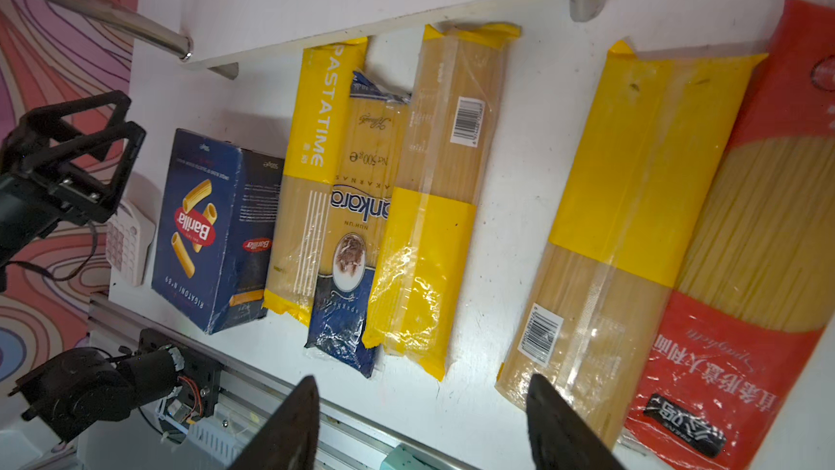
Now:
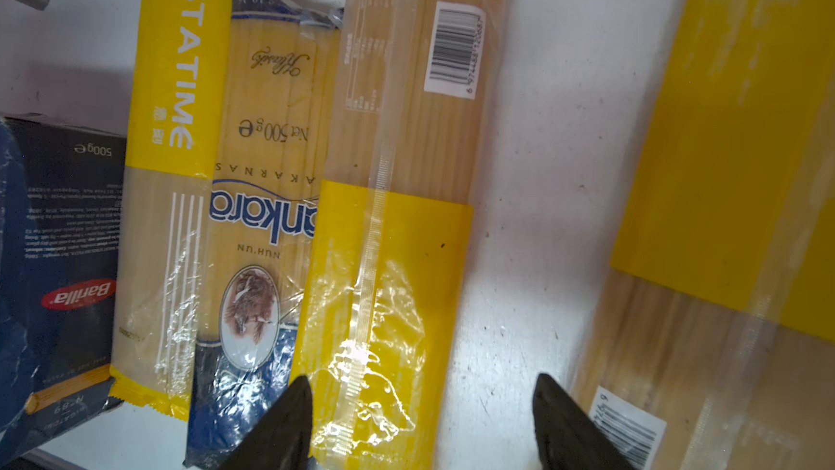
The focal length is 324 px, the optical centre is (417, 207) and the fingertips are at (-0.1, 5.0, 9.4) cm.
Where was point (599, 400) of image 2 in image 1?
[533, 310]
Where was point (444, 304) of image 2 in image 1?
[456, 258]
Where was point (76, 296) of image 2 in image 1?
[256, 245]
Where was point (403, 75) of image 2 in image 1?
[439, 133]
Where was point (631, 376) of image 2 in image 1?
[549, 296]
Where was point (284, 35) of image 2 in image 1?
[377, 107]
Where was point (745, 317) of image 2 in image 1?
[602, 264]
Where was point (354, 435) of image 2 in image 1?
[402, 330]
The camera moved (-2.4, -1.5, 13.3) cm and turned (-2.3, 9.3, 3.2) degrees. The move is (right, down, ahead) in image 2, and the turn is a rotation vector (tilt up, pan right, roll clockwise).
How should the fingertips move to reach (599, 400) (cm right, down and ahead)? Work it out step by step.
In image 1: (533, 310)
Lens distortion: small
With the camera's turn undone = (533, 310) rotated by (2.3, -9.3, -3.2) degrees = (480, 287)
Disparity in x = 480 - 599 = -119 px
Pixels from centre = 480 - 417 = 63 px
Depth = (focal length * move right - pixels from centre * move ahead) / disparity = (324 * (-2.4) - 63 * 13.3) / (-119) = (-777.6 - 837.9) / (-119) = -1615.5 / (-119) = 13.6 cm
Right of the camera ~ 7.7 cm
Down from the camera ~ 7.6 cm
Offset = (right, down, depth) - fingertips = (7.7, 7.6, 13.6) - (-0.1, 5.0, 9.4) = (7.8, 2.6, 4.2) cm
Between the fingers? no
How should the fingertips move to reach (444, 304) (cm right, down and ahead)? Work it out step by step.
In image 1: (456, 258)
Lens distortion: small
With the camera's turn undone = (456, 258) rotated by (2.3, -9.3, -3.2) degrees = (406, 244)
Disparity in y = 244 - 304 = -60 px
Pixels from centre = 244 - 207 = 37 px
Depth = (focal length * move down - pixels from centre * move ahead) / disparity = (324 * (-1.5) - 37 * 13.3) / (-60) = (-486 - 492.1) / (-60) = -978.1 / (-60) = 16.3 cm
Right of the camera ~ 1.4 cm
Down from the camera ~ 4.5 cm
Offset = (right, down, depth) - fingertips = (1.4, 4.5, 16.3) - (-0.1, 5.0, 9.4) = (1.5, -0.5, 6.9) cm
Between the fingers? no
